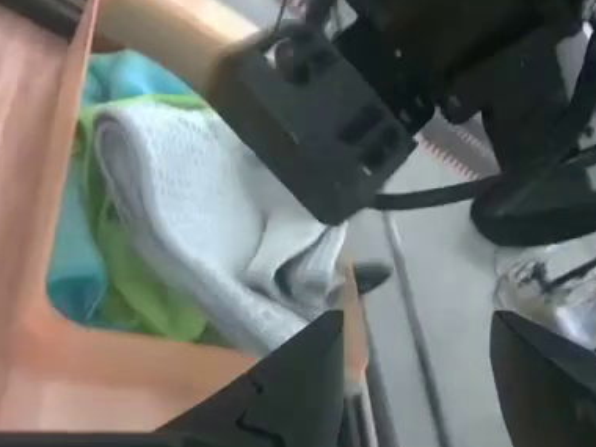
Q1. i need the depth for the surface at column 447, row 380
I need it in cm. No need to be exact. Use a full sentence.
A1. Measured from the camera, the surface at column 447, row 380 is 199 cm away.

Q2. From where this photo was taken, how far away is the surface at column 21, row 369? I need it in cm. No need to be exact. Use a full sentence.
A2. The surface at column 21, row 369 has a depth from the camera of 25 cm.

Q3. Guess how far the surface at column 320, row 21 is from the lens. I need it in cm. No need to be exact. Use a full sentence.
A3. The surface at column 320, row 21 is at a depth of 15 cm.

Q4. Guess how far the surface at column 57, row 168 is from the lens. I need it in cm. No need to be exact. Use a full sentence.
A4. The distance from the camera to the surface at column 57, row 168 is 26 cm.

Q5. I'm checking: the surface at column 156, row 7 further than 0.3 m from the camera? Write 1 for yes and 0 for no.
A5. 1

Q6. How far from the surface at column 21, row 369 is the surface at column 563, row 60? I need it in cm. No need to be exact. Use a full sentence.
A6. distance from the surface at column 563, row 60 to the surface at column 21, row 369 is roughly 26 cm

